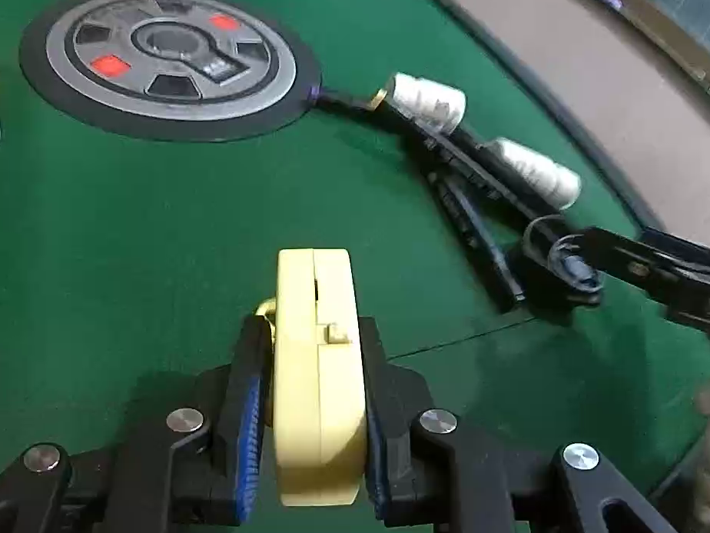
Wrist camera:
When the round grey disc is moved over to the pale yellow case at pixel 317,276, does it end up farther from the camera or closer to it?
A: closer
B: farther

A

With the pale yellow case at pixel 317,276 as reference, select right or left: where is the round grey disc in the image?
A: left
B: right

A

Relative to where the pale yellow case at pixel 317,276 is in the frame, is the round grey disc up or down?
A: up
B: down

A

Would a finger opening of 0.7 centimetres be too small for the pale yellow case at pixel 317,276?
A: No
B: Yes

B

